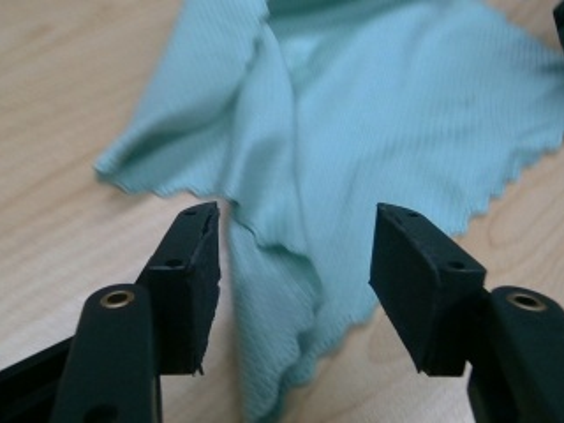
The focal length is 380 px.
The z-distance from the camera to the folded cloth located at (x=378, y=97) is 18 centimeters.
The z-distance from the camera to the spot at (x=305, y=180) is 15 centimeters.
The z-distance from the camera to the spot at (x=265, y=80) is 17 centimeters.
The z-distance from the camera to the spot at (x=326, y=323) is 13 centimeters.
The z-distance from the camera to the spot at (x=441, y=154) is 17 centimeters.
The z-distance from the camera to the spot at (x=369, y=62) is 20 centimeters.
